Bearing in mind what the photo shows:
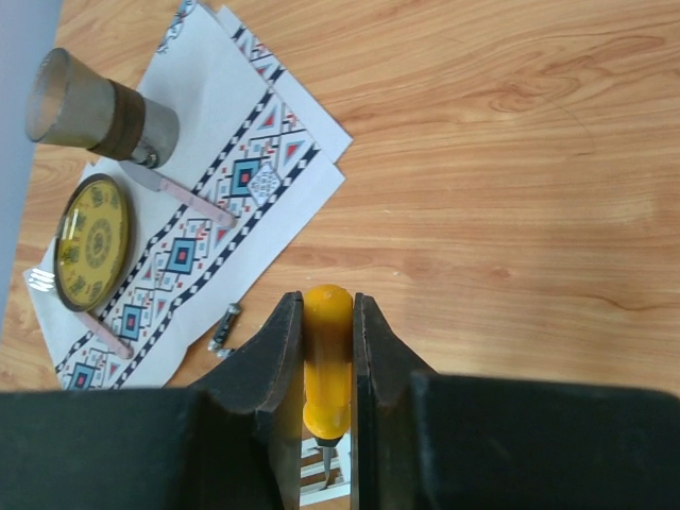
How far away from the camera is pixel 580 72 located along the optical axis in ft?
0.782

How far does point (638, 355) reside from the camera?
0.678 feet

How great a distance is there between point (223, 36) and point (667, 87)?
356 mm

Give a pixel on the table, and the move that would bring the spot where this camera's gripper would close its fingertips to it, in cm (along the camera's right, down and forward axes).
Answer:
(560, 159), offset (12.4, -6.6, 8.8)

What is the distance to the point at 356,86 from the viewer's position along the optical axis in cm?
32.3

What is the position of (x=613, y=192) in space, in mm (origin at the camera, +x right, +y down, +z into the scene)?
(131, -30, 221)

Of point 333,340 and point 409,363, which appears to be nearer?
point 409,363

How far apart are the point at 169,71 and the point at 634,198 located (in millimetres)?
422

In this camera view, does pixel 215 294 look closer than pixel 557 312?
No

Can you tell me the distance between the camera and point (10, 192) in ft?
2.204

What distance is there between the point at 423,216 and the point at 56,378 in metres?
0.476

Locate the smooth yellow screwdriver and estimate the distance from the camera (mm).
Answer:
(326, 367), 130 mm

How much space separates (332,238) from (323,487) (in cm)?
15.6

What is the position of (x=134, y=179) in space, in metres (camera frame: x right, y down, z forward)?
(-0.216, -0.080, 0.470)

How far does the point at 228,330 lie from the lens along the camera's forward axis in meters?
0.355

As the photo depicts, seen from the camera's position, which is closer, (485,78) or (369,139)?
(485,78)

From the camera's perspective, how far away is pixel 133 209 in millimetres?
460

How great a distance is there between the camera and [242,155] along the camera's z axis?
1.248 feet

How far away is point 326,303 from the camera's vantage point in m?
0.128
